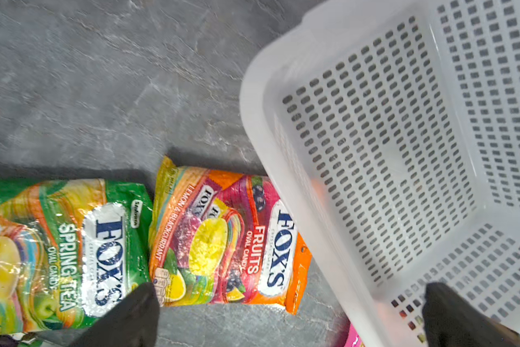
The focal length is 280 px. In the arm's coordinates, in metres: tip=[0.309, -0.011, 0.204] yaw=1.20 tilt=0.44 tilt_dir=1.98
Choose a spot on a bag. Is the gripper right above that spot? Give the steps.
Bag: at (35, 252)
Where the gripper would land: (224, 162)
Gap right in the picture ~ -0.152 m
Gap up in the picture ~ -0.054 m
Picture right, in the arm's axes = (cos(yaw), sin(yaw)) = (cos(1.20), sin(1.20)) = (0.362, 0.932)
Picture up, in the arm's axes = (-sin(yaw), cos(yaw)) = (-0.932, 0.362)
Move = gap right * picture right + gap up * picture up = -0.152 * (0.362, 0.932) + (-0.054) * (-0.932, 0.362) = (-0.005, -0.161) m
Target = tip + move = (0.309, -0.011) + (-0.005, -0.161) = (0.304, -0.172) m
Distance to move = sqrt((-0.005)**2 + (-0.161)**2) = 0.161 m
Lined up (within 0.02 m)? 0.161 >= 0.02, so no
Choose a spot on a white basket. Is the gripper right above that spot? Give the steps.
White basket: at (413, 108)
Where the gripper would land: (224, 162)
Gap right in the picture ~ 0.217 m
Gap up in the picture ~ 0.047 m
Picture right, in the arm's axes = (cos(yaw), sin(yaw)) = (cos(1.20), sin(1.20)) = (0.362, 0.932)
Picture up, in the arm's axes = (-sin(yaw), cos(yaw)) = (-0.932, 0.362)
Move = gap right * picture right + gap up * picture up = 0.217 * (0.362, 0.932) + 0.047 * (-0.932, 0.362) = (0.035, 0.219) m
Target = tip + move = (0.309, -0.011) + (0.035, 0.219) = (0.344, 0.208) m
Distance to move = sqrt(0.035**2 + 0.219**2) = 0.222 m
Lined up (within 0.02 m)? 0.222 >= 0.02, so no
